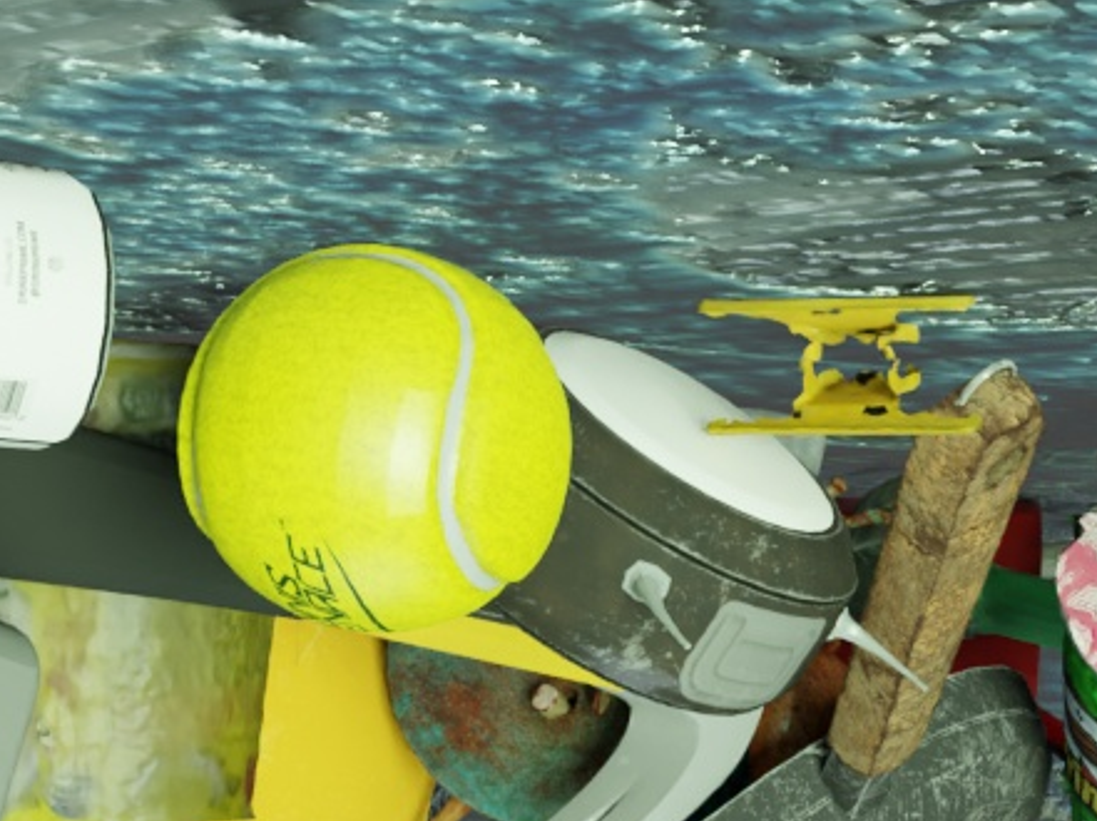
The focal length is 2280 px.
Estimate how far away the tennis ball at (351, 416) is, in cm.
38.8
